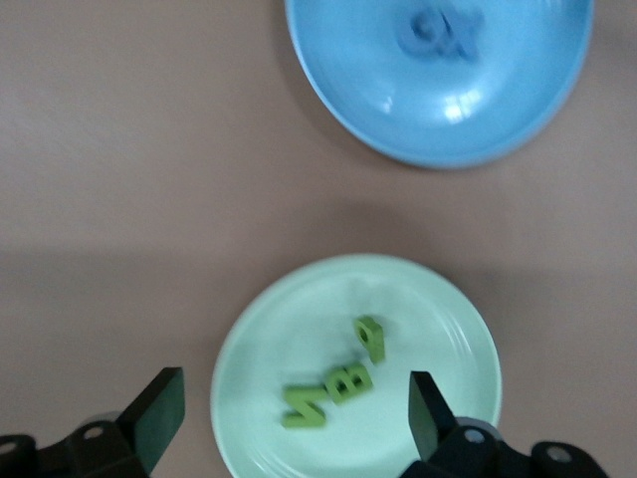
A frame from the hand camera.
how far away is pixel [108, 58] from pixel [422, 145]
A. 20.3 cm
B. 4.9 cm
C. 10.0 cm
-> A.
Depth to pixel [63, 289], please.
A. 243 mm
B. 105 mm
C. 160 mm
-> A.
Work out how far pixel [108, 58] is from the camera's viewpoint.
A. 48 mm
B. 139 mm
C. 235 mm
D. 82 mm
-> C.
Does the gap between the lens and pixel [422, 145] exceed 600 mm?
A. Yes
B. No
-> B.
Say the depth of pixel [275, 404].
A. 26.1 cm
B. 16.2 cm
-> A.
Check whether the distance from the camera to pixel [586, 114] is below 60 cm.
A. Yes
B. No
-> A.
